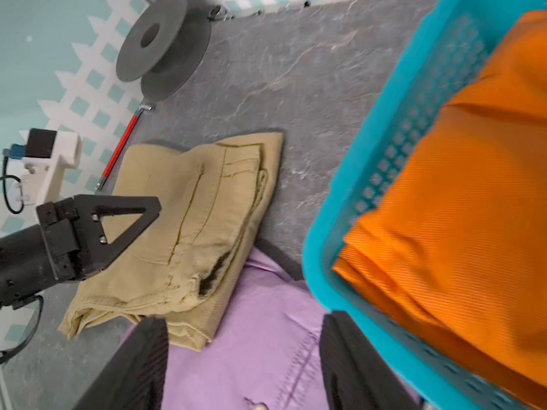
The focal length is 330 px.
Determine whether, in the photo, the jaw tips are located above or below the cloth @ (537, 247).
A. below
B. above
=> A. below
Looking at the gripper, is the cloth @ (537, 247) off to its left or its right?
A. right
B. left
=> A. right
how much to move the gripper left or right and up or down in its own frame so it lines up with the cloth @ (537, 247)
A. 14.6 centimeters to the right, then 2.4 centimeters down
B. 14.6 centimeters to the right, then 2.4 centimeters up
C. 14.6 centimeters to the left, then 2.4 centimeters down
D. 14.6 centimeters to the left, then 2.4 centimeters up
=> A. 14.6 centimeters to the right, then 2.4 centimeters down
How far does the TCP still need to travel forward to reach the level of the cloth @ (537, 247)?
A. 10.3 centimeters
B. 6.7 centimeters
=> B. 6.7 centimeters
